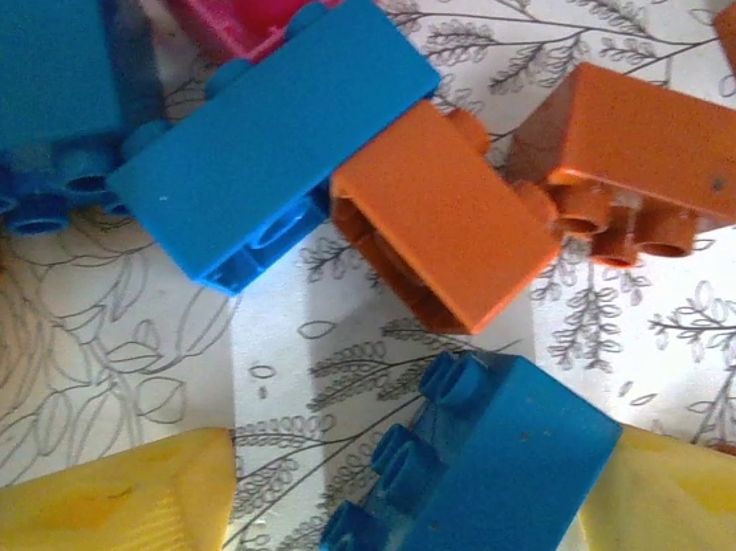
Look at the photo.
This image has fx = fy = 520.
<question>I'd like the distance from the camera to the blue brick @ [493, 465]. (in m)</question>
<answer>0.072 m</answer>
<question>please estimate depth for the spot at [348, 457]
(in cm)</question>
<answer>10.1 cm</answer>
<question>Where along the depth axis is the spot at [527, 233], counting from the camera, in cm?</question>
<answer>7.6 cm</answer>
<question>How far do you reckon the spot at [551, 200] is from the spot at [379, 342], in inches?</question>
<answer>1.7 in</answer>
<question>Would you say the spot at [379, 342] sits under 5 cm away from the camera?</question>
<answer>No</answer>
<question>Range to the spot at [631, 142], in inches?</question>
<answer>3.1 in</answer>
